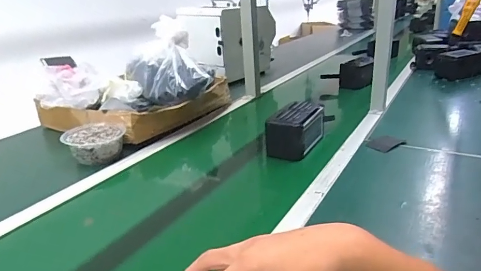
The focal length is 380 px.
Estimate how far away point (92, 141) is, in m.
0.870
